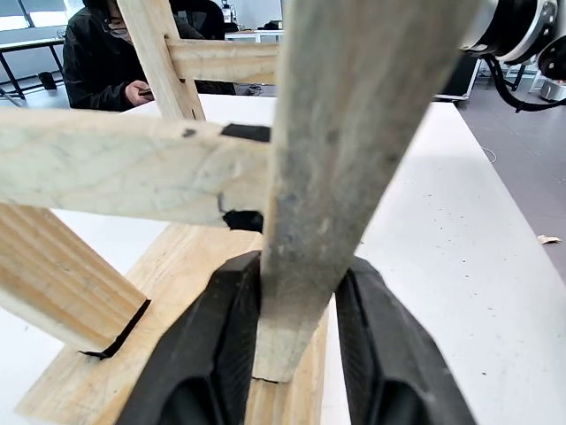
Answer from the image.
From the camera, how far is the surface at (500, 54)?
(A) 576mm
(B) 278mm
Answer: (B) 278mm
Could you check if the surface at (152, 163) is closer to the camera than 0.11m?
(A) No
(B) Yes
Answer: (B) Yes
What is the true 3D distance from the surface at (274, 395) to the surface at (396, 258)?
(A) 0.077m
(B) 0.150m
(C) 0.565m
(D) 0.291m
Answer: (B) 0.150m
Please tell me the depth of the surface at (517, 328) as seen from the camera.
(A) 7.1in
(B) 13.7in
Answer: (A) 7.1in
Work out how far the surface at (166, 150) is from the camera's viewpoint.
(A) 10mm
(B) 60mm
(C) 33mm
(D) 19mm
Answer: (B) 60mm
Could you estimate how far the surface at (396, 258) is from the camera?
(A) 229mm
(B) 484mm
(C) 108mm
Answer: (A) 229mm
